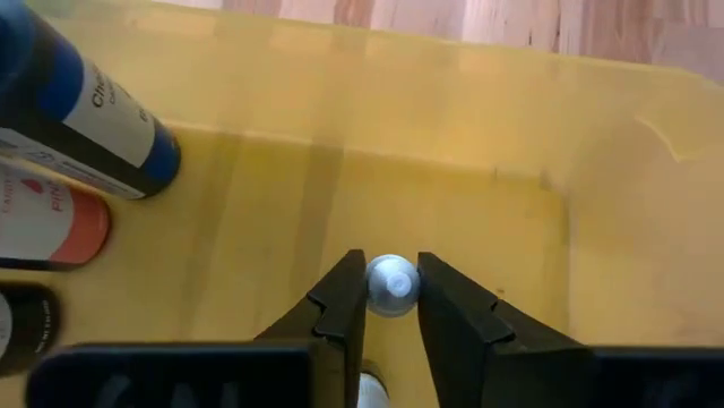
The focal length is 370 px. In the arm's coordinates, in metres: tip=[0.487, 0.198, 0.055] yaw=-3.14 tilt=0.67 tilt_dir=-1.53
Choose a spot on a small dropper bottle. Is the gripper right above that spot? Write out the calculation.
Small dropper bottle: pixel (394, 282)
Spot straight below the gripper: (398, 271)
Gap right in the image ≈ -0.002 m
Gap up in the image ≈ -0.005 m
Image right, in the arm's axes = (cos(yaw), sin(yaw)) = (cos(-3.14), sin(-3.14)) = (-1.000, -0.002)
Image up, in the arm's axes = (-sin(yaw), cos(yaw)) = (0.002, -1.000)
Move = gap right × image right + gap up × image up = -0.002 × (-1.000, -0.002) + (-0.005) × (0.002, -1.000) = (0.002, 0.005) m
New position = tip + move = (0.487, 0.198) + (0.002, 0.005) = (0.489, 0.203) m
Length of the move = √(0.002² + 0.005²) = 0.005 m
Lined up (within 0.02 m)? 0.005 < 0.02, so yes
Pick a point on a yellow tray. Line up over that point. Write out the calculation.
Yellow tray: pixel (588, 215)
Spot straight below the gripper: (398, 271)
Gap right in the image ≈ 0.084 m
Gap up in the image ≈ 0.029 m
Image right, in the arm's axes = (cos(yaw), sin(yaw)) = (cos(-3.14), sin(-3.14)) = (-1.000, -0.002)
Image up, in the arm's axes = (-sin(yaw), cos(yaw)) = (0.002, -1.000)
Move = gap right × image right + gap up × image up = 0.084 × (-1.000, -0.002) + 0.029 × (0.002, -1.000) = (-0.084, -0.029) m
New position = tip + move = (0.487, 0.198) + (-0.084, -0.029) = (0.403, 0.169) m
Length of the move = √((-0.084)² + (-0.029)²) = 0.089 m
Lined up to begin with (within 0.02 m)? 0.089 ≥ 0.02, so no
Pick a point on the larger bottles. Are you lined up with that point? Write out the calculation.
Larger bottles: pixel (86, 108)
Spot straight below the gripper: (398, 271)
Gap right in the image ≈ -0.085 m
Gap up in the image ≈ 0.041 m
Image right, in the arm's axes = (cos(yaw), sin(yaw)) = (cos(-3.14), sin(-3.14)) = (-1.000, -0.002)
Image up, in the arm's axes = (-sin(yaw), cos(yaw)) = (0.002, -1.000)
Move = gap right × image right + gap up × image up = -0.085 × (-1.000, -0.002) + 0.041 × (0.002, -1.000) = (0.085, -0.041) m
New position = tip + move = (0.487, 0.198) + (0.085, -0.041) = (0.572, 0.157) m
Length of the move = √(0.085² + (-0.041)²) = 0.094 m
Lined up (within 0.02 m)? 0.094 ≥ 0.02, so no
